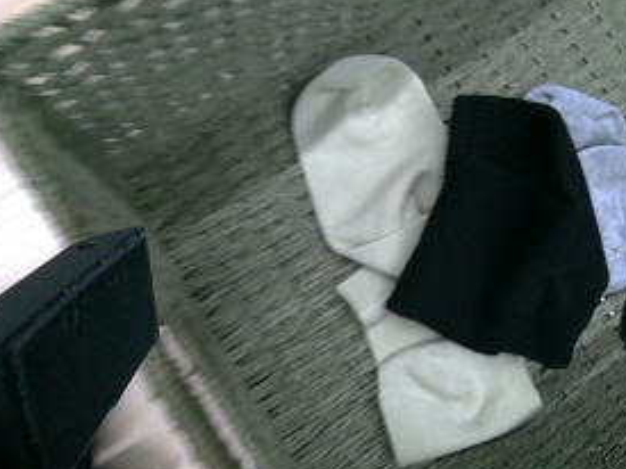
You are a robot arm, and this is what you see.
Measured from the camera, the spot at pixel column 46, row 83 is 0.17 m away.
The spot at pixel column 253, row 42 is at a depth of 0.22 m.
The range offset of the spot at pixel column 313, row 169 beyond the spot at pixel column 101, row 185 is 0.06 m.
The range from the camera to the spot at pixel column 552, row 354 is 0.22 m.
The range from the camera to the spot at pixel column 342, row 215 is 0.26 m.
Along the camera's viewing axis, the spot at pixel column 431, row 242 is 0.23 m out.
